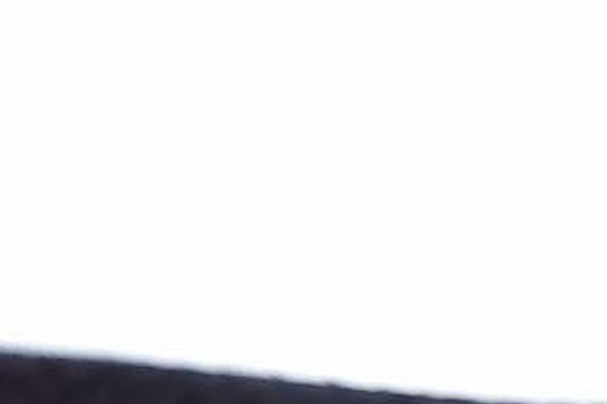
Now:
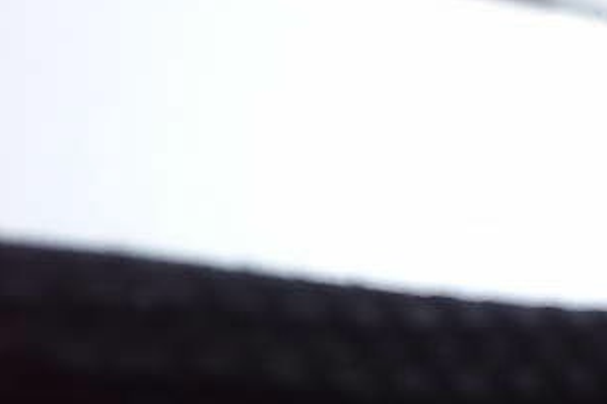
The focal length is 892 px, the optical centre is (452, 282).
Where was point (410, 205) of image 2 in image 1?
[353, 109]
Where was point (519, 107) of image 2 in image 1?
[468, 25]
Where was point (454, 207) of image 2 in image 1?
[395, 112]
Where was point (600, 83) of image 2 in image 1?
[551, 6]
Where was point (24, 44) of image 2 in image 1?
out of view
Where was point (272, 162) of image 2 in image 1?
[221, 65]
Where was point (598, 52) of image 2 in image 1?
out of view
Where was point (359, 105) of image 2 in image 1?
[309, 17]
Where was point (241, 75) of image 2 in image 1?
out of view
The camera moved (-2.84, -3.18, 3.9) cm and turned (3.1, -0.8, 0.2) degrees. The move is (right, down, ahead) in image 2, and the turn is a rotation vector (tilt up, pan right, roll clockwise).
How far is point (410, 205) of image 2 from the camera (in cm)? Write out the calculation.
Same point in image 1: (353, 109)
Lens distortion: small
With the camera's turn undone = (353, 109) rotated by (-3.1, 0.8, -0.2) degrees = (366, 159)
Parallax in y = 159 - 205 = -46 px
Pixels from centre = 159 - 282 = -123 px
Depth = (focal length * move down - pixels from centre * move ahead) / parallax = (892 * (-3.18) - (-123) * 3.9) / (-46) = (-2836.56 - (-479.7)) / (-46) = -2356.86 / (-46) = 51.2 cm
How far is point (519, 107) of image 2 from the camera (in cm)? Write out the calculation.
Same point in image 1: (468, 25)
Lens distortion: small
With the camera's turn undone = (468, 25) rotated by (-3.1, 0.8, -0.2) degrees = (479, 76)
Parallax in x = 479 - 519 = -40 px
Pixels from centre = 479 - 452 = 27 px
Depth = (focal length * move right - pixels from centre * move ahead) / parallax = (892 * (-2.84) - 27 * 3.9) / (-40) = (-2533.28 - 105.3) / (-40) = -2638.58 / (-40) = 66.0 cm
